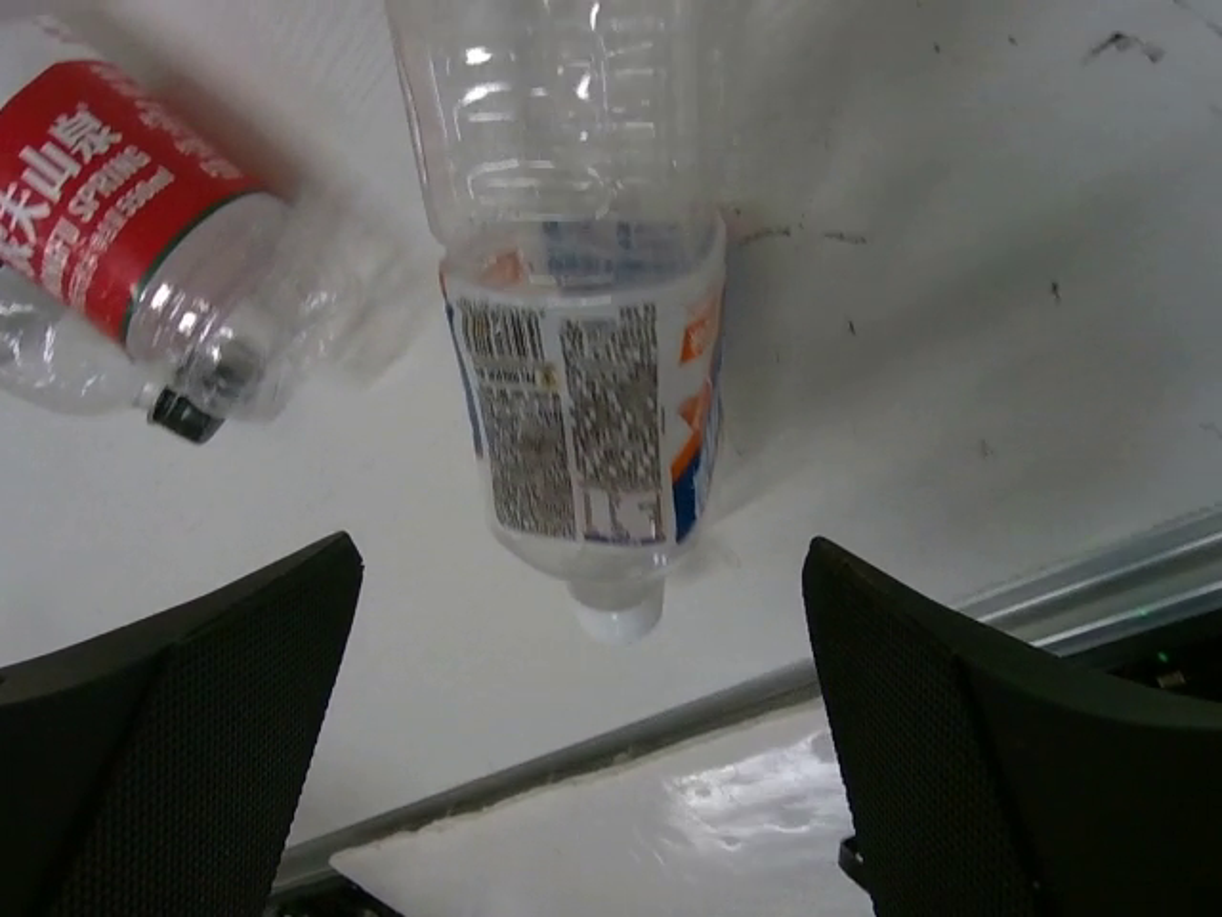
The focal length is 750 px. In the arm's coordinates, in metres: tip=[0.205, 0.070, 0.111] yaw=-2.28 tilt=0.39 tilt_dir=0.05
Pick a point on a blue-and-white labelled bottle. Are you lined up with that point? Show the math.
Blue-and-white labelled bottle: at (592, 421)
Where the gripper would land: (628, 455)
Gap right in the image ≈ -0.009 m
Gap up in the image ≈ 0.008 m
Image right, in the arm's axes = (cos(yaw), sin(yaw)) = (cos(-2.28), sin(-2.28)) = (-0.651, -0.759)
Image up, in the arm's axes = (-sin(yaw), cos(yaw)) = (0.759, -0.651)
Move = gap right × image right + gap up × image up = -0.009 × (-0.651, -0.759) + 0.008 × (0.759, -0.651) = (0.012, 0.002) m
Target = tip + move = (0.205, 0.070) + (0.012, 0.002) = (0.217, 0.072) m
Distance to move = √(0.012² + 0.002²) = 0.012 m
Lined up (within 0.02 m)? 0.012 < 0.02, so yes
